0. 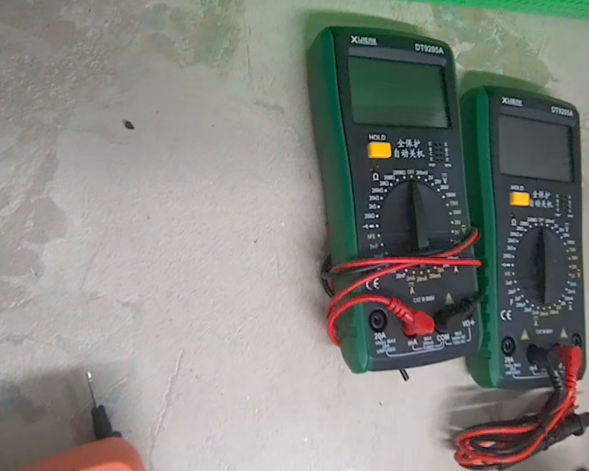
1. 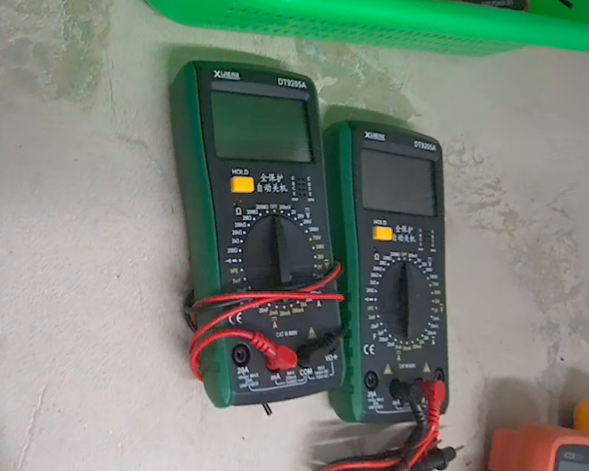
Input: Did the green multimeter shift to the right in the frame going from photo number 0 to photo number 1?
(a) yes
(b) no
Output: b
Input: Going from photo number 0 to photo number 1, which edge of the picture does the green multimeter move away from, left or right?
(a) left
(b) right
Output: b
